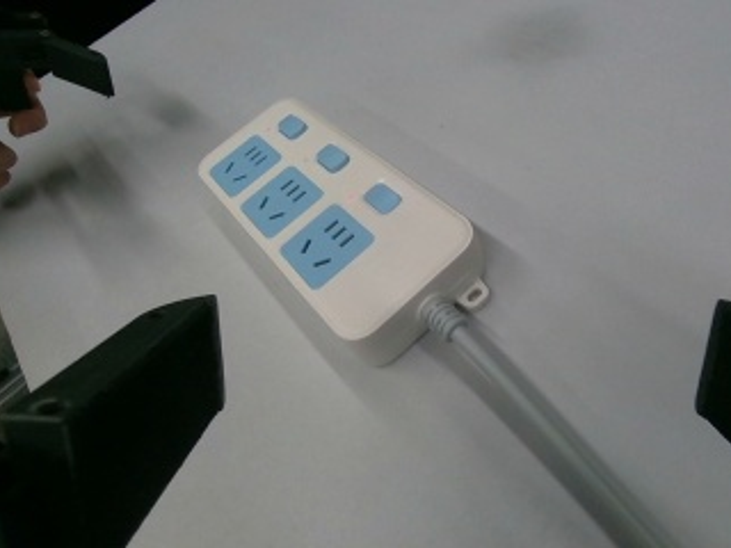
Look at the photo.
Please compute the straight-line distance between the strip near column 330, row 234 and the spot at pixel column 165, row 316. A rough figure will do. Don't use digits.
Fourteen centimetres
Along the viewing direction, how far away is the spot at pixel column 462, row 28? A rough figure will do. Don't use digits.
Thirty-two centimetres
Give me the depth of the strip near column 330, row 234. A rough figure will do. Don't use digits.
Twenty-two centimetres
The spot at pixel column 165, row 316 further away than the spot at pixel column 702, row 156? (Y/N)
N
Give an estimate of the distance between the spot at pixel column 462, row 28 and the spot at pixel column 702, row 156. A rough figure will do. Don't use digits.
Eighteen centimetres
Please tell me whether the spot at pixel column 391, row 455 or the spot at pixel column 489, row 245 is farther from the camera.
The spot at pixel column 489, row 245
